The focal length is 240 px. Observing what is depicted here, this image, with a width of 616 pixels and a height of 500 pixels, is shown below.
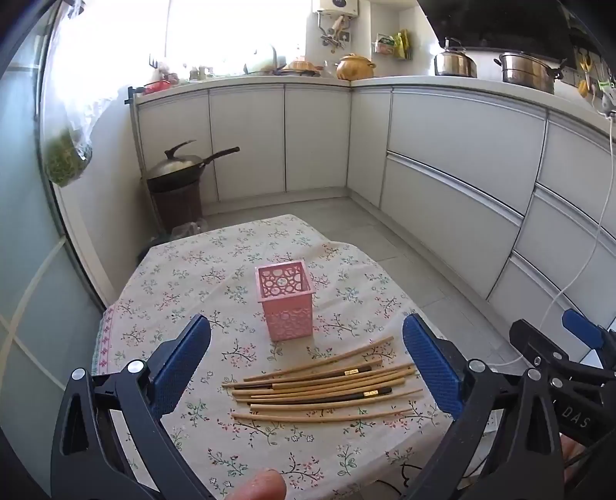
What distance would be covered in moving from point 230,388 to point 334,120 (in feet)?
4.545

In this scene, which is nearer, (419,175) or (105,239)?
(105,239)

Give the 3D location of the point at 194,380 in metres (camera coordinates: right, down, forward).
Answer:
(-0.170, 0.193, 0.286)

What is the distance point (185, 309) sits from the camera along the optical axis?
0.402 m

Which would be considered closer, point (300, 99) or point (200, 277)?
point (200, 277)

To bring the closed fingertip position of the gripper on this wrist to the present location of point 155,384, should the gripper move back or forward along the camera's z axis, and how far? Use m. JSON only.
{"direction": "back", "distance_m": 0.072}

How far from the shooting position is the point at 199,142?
1065 mm

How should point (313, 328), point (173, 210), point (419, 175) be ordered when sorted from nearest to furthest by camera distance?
point (313, 328)
point (419, 175)
point (173, 210)

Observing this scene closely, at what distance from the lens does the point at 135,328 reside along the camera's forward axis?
0.349 metres

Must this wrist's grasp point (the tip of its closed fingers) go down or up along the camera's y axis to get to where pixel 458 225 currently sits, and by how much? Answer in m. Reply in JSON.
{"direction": "up", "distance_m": 0.130}

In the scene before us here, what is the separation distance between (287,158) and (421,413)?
1.328 metres

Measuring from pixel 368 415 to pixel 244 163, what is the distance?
4.203ft

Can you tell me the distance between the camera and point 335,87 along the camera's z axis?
44.33 inches

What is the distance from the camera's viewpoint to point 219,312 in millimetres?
407

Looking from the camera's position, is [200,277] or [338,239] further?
[338,239]

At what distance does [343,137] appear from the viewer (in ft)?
4.336

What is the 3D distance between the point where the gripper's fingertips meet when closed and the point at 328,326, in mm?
276

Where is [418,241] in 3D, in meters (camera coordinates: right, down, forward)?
(0.503, -0.044, 1.002)

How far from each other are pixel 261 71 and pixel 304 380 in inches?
68.17

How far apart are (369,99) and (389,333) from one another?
117.2 centimetres

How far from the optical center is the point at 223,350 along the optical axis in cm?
33.7

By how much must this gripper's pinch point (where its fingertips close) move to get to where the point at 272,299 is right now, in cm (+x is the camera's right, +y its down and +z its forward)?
(-4.7, 2.7, 17.1)

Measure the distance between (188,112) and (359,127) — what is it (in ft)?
3.093

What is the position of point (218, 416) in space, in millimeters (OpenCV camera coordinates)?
(-121, 221, 245)

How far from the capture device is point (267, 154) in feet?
4.071

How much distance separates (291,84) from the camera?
3.451 feet

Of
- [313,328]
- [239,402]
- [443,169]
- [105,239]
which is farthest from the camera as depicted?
[443,169]
